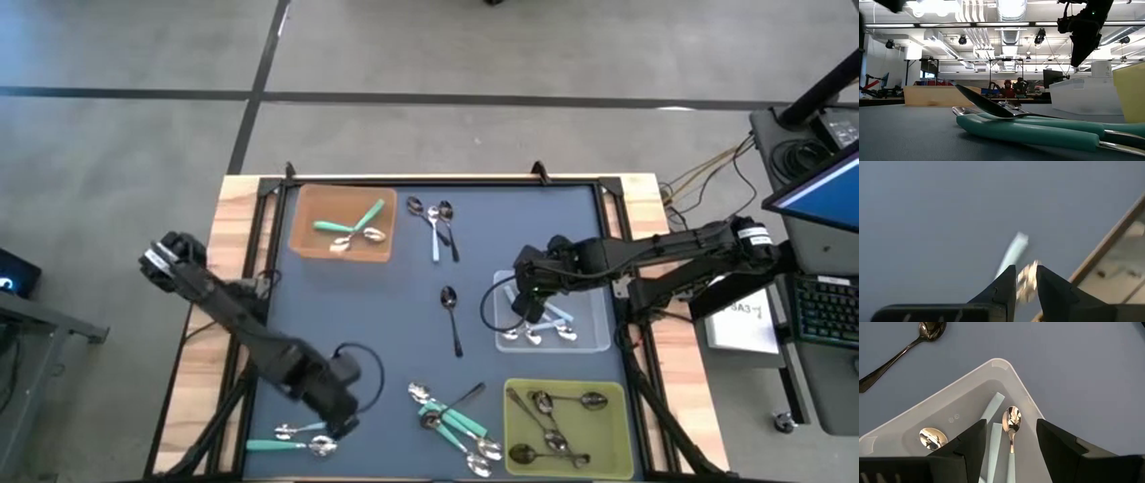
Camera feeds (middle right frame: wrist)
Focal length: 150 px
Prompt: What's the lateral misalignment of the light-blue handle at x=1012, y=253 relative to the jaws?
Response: 11 millimetres left.

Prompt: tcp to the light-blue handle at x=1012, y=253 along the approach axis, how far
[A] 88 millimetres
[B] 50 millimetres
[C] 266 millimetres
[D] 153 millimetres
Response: A

